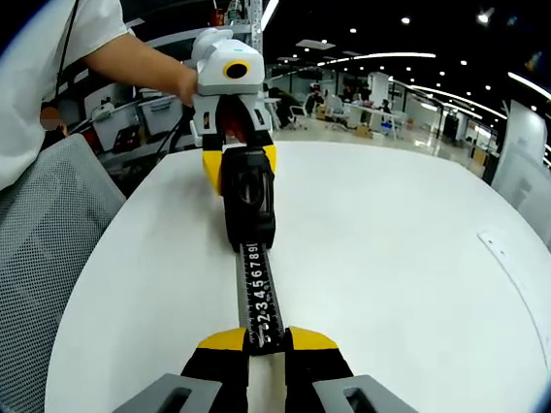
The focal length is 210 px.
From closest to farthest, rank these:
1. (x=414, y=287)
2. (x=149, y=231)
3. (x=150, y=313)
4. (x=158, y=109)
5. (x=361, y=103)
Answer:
(x=150, y=313)
(x=414, y=287)
(x=149, y=231)
(x=158, y=109)
(x=361, y=103)

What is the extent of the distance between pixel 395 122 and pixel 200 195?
17.638ft

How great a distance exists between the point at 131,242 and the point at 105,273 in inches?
2.22

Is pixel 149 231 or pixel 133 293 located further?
pixel 149 231

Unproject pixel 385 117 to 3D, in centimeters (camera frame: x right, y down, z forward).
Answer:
(258.5, -214.2, 403.6)

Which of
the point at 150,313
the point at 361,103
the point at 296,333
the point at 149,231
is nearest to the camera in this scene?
the point at 296,333

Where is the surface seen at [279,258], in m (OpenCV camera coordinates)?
(0.004, 0.049, 0.190)

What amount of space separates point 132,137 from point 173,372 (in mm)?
1342

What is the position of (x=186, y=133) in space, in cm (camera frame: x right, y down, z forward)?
(-50.0, -42.9, 105.0)

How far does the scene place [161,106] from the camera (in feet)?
3.56

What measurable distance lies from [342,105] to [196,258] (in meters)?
5.24

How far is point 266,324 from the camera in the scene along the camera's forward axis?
0.357ft

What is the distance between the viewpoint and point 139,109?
1040 millimetres

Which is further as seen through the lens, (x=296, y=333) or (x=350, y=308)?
(x=350, y=308)

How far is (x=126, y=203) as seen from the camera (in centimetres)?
28.8

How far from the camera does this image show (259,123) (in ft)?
0.82

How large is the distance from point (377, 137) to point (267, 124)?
453.4cm

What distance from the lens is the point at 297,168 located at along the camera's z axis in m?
0.40

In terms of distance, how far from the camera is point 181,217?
25.0 cm

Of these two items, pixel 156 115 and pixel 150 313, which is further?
pixel 156 115

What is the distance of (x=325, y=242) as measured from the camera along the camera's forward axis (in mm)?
209

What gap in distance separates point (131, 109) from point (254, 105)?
1305 millimetres

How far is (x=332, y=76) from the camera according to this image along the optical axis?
474.3cm
